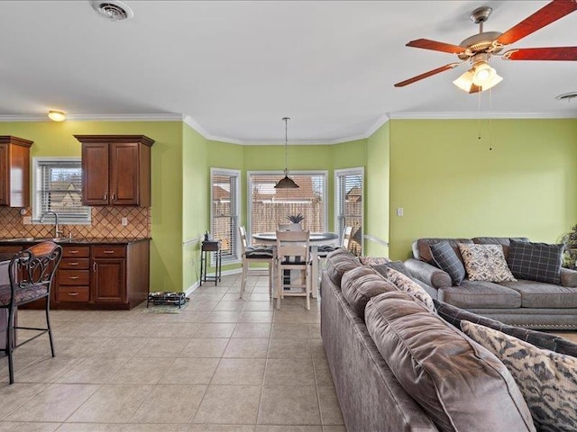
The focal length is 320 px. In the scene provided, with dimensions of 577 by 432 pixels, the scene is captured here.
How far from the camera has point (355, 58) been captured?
9.43 feet

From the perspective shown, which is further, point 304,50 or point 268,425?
point 304,50

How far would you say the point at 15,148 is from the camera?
447 cm

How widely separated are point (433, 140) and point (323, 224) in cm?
266

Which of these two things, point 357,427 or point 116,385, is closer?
point 357,427

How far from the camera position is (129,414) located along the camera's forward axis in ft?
6.79

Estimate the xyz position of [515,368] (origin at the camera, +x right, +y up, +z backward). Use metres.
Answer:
(0.70, -0.47, -1.00)

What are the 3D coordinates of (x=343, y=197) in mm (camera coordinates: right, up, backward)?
(1090, 363, -6332)

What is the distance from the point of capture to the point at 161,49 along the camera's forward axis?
108 inches

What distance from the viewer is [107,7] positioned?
84.7 inches

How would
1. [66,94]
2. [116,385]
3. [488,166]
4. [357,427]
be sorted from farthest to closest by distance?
[488,166]
[66,94]
[116,385]
[357,427]

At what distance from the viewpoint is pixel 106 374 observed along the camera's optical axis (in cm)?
256

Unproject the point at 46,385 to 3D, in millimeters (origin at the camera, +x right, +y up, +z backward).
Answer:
(-1807, -1268, -2404)

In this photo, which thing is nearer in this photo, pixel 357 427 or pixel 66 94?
pixel 357 427

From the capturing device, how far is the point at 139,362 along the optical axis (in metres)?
2.77

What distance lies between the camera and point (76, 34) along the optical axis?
98.8 inches

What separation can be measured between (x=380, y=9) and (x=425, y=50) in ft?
2.57

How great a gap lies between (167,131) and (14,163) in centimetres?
211

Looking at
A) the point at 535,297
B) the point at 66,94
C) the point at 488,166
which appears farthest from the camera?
the point at 488,166

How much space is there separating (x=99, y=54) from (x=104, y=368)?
2689mm

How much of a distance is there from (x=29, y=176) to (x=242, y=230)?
3.20 meters

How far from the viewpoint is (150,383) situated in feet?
7.97

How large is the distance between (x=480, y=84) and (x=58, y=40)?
10.8 feet
